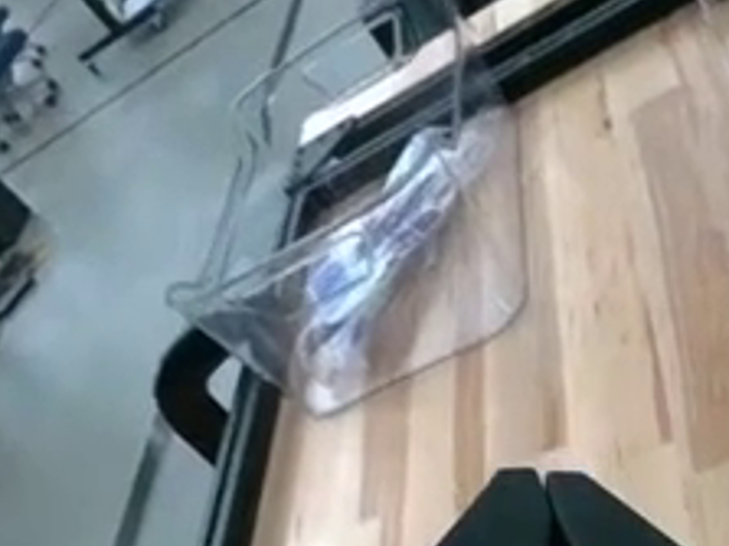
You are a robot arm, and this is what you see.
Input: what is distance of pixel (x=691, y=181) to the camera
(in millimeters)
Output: 543 mm.
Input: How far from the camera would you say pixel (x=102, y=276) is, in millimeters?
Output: It's 3969 mm away.
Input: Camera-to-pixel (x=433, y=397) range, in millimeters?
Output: It's roughly 550 mm from the lens.
